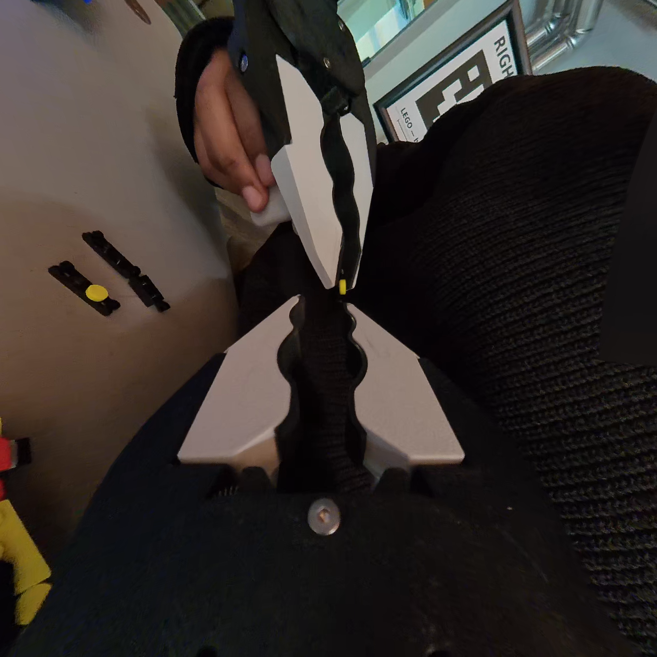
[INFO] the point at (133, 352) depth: 0.140 meters.
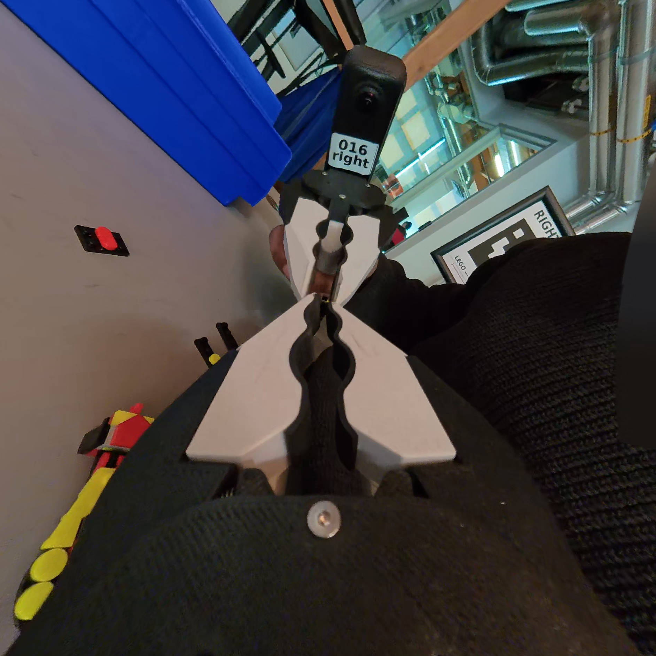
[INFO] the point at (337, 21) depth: 1.139 meters.
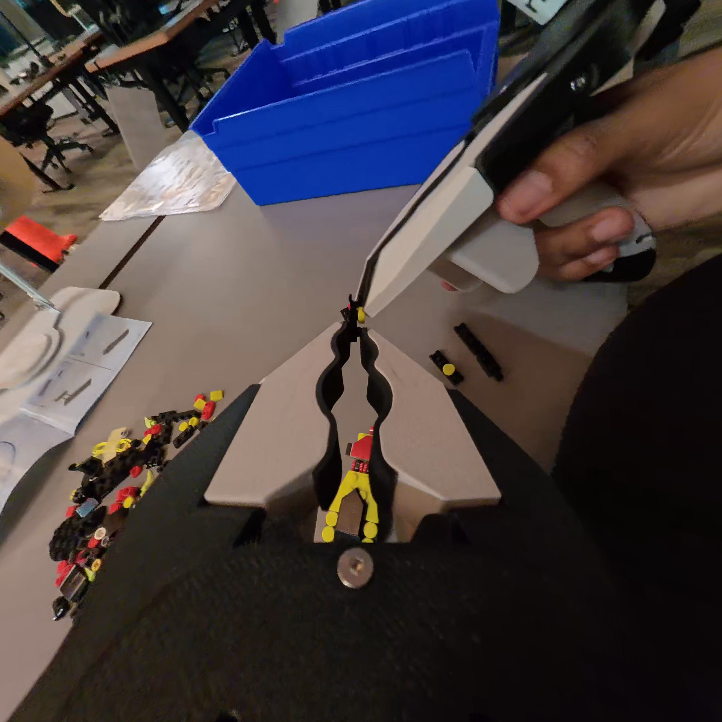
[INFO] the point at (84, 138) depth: 3.935 meters.
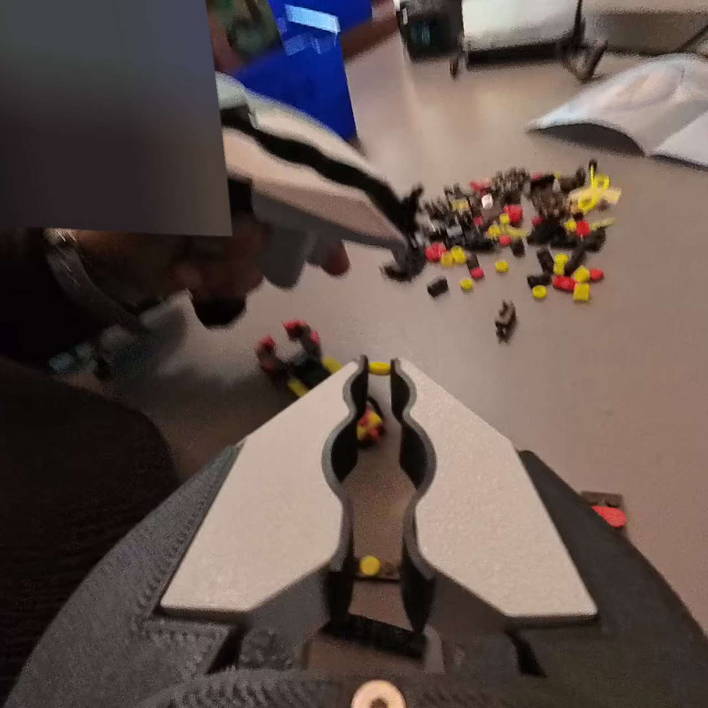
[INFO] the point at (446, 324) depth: 0.285 meters.
